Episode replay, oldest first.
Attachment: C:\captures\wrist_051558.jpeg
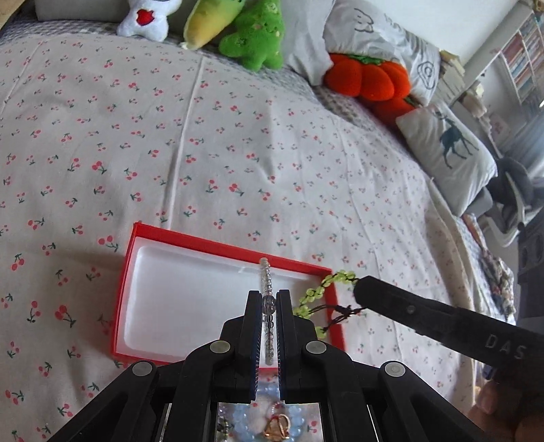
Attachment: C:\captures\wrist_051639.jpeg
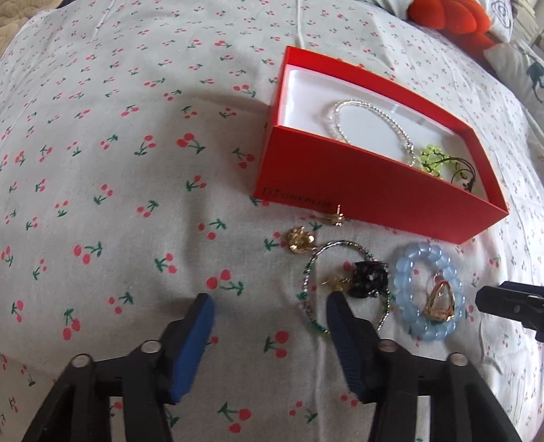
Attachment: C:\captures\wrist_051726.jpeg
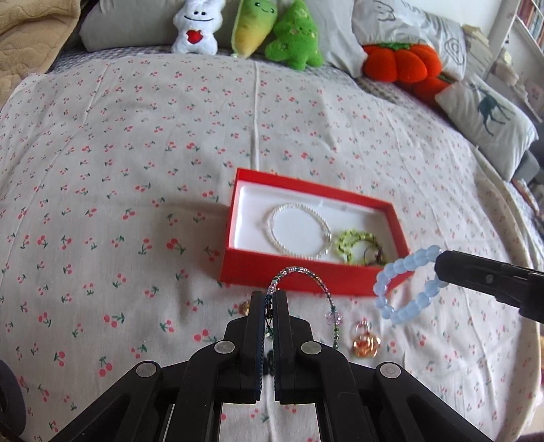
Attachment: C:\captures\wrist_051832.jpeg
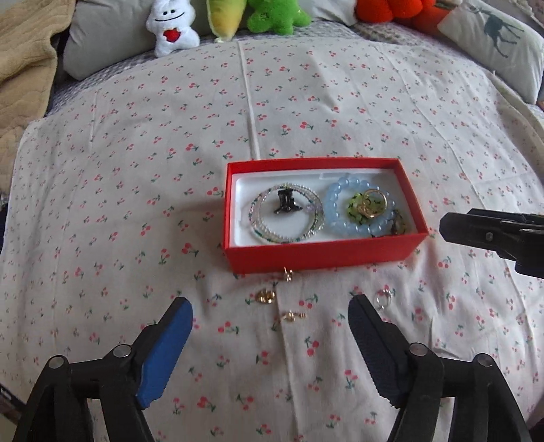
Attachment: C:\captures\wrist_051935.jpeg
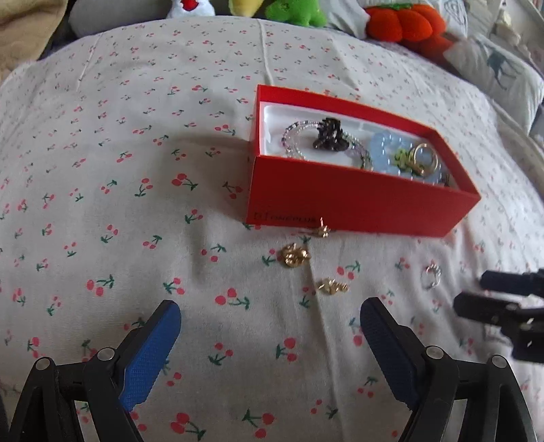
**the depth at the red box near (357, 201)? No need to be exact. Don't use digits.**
Fifteen centimetres

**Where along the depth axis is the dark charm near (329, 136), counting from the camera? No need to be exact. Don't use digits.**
Sixteen centimetres

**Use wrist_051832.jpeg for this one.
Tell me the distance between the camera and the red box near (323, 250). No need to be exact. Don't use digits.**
Twenty centimetres

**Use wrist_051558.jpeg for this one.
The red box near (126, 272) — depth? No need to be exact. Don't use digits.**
Fifteen centimetres

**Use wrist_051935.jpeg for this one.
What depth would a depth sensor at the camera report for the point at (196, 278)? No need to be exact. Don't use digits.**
Fourteen centimetres

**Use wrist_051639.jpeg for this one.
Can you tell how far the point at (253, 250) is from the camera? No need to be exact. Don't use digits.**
Thirteen centimetres

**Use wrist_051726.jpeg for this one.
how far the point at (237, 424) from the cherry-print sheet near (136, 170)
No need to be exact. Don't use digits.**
Twenty-nine centimetres

